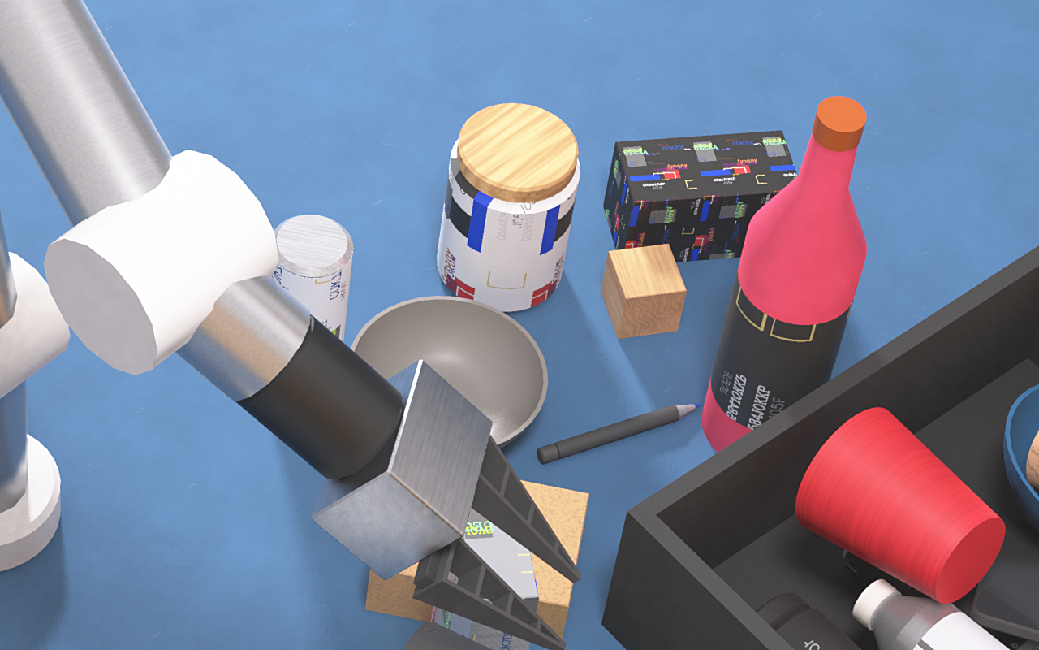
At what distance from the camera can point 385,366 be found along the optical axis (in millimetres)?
2075

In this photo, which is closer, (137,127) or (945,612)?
(137,127)

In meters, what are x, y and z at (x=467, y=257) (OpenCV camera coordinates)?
(-0.035, -0.045, 2.097)

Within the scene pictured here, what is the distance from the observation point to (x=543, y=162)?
6.745ft

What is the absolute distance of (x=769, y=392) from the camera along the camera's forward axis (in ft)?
6.588

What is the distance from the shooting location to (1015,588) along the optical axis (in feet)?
6.343

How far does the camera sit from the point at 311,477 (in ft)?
6.642

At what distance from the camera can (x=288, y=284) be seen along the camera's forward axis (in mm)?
1973

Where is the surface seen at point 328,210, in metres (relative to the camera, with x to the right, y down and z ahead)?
(-0.134, -0.080, 2.177)

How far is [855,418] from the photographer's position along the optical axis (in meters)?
1.911

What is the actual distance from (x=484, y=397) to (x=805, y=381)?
0.221 m

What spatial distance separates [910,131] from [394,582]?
592 mm

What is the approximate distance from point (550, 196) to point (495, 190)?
0.124 feet

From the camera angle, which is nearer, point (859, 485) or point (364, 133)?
point (859, 485)

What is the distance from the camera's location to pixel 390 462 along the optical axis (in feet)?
4.827

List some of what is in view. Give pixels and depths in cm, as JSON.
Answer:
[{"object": "cube", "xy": [643, 291], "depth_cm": 210.2}, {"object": "jar", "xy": [508, 206], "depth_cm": 205.0}]

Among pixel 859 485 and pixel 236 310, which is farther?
pixel 859 485

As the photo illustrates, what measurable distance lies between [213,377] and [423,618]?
525 mm
